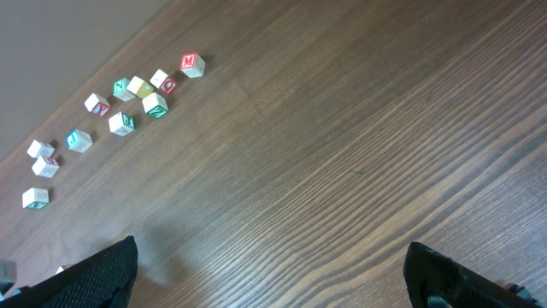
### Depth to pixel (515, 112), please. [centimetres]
33.0

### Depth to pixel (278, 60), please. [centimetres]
46.2

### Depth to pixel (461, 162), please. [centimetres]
33.3

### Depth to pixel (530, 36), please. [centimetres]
34.9

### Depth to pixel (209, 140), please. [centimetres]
46.1

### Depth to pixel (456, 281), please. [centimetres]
6.9

